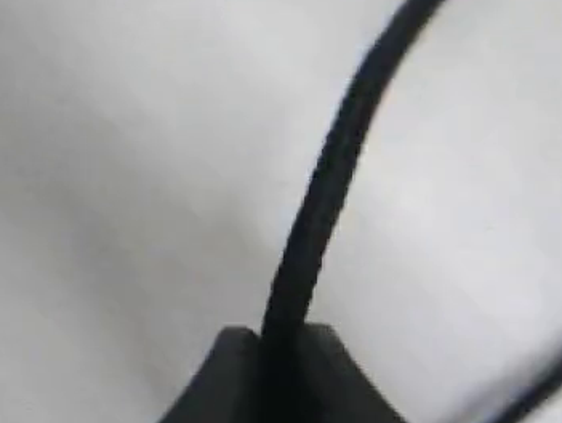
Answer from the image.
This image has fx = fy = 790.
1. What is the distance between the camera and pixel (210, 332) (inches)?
approx. 7.7in
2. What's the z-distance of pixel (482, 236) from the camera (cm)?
approx. 19.9cm
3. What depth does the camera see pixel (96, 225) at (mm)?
approx. 189mm
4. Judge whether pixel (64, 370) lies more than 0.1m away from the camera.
yep
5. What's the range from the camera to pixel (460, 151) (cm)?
approx. 19.6cm
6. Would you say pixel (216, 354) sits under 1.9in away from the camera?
nope
